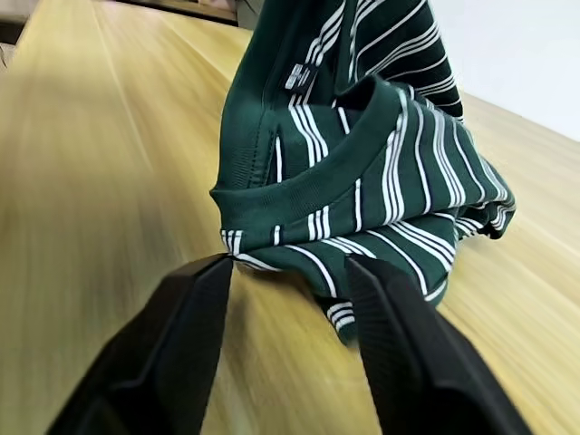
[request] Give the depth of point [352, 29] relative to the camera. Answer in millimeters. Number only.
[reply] 124
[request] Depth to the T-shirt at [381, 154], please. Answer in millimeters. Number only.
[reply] 126
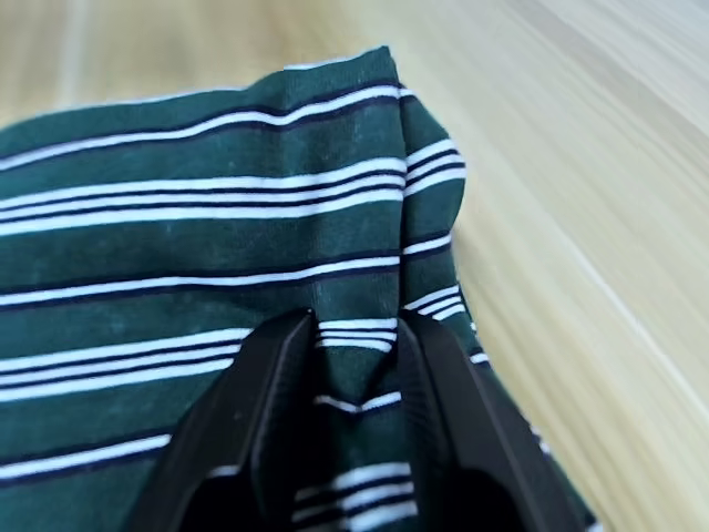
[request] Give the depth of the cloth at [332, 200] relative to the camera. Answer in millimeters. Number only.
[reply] 101
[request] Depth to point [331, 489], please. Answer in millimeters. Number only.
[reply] 81
